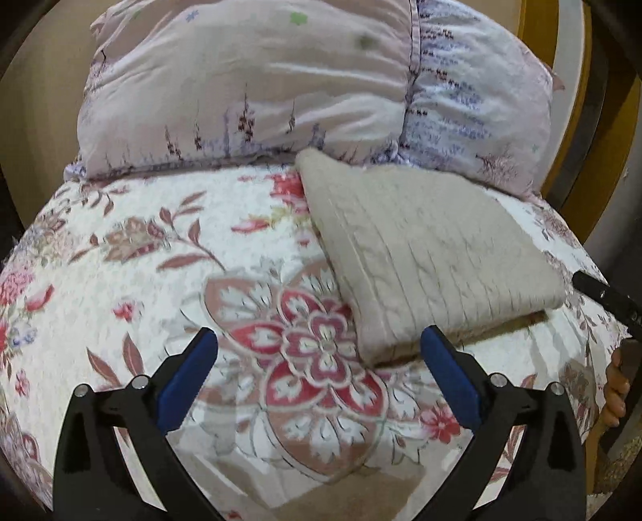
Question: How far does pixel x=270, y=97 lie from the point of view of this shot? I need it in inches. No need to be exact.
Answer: 9 in

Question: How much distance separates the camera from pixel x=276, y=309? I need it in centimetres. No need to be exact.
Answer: 16 cm

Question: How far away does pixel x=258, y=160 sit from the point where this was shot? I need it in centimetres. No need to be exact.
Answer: 30 cm

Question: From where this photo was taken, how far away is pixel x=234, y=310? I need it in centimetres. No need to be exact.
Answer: 15 cm

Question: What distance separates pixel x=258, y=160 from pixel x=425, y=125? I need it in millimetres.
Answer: 268 mm

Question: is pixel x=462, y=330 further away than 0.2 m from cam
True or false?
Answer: false

